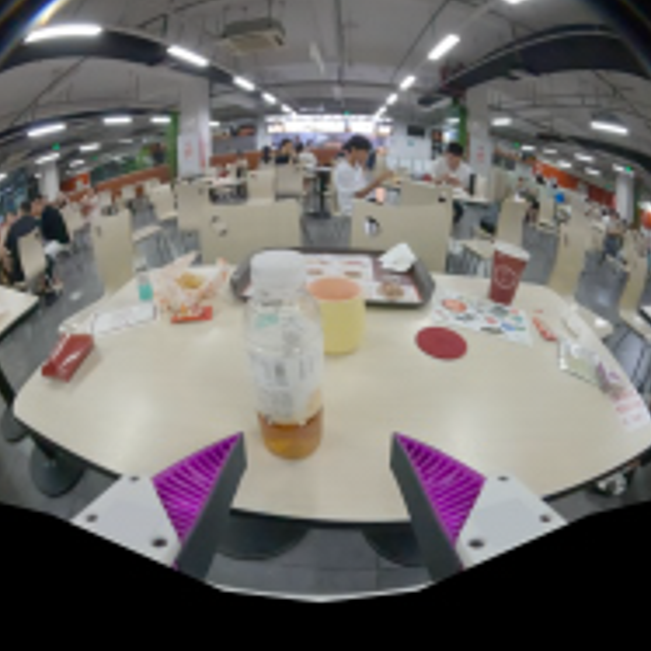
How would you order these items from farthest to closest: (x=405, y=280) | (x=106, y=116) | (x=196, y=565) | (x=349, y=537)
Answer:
(x=106, y=116) → (x=349, y=537) → (x=405, y=280) → (x=196, y=565)

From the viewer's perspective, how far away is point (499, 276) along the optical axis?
0.582 m

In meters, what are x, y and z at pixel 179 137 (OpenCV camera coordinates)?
(-3.633, -4.713, 5.857)

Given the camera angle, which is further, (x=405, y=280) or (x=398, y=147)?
(x=398, y=147)

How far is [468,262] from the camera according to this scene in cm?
286.3

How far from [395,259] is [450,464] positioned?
2.199 ft

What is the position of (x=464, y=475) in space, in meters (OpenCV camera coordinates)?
(0.056, 0.059, 0.101)

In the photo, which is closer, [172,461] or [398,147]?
[172,461]

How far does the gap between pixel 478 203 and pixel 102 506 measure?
8.823ft

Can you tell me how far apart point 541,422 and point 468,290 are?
1.316 ft

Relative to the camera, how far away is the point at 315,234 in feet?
12.527

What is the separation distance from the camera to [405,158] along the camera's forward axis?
23.127ft

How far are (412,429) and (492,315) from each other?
36.1cm

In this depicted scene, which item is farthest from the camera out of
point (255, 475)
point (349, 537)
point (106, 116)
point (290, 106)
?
point (290, 106)

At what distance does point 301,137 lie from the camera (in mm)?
7027

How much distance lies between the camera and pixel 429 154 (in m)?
6.846

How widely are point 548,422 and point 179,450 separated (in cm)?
47.4

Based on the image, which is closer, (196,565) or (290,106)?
(196,565)

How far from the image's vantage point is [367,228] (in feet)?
3.058

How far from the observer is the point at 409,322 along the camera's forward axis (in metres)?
0.534

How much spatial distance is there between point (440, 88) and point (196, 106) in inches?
229.73

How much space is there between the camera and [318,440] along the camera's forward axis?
1.012ft

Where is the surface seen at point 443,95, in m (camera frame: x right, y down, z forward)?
(2.859, -5.491, 5.245)
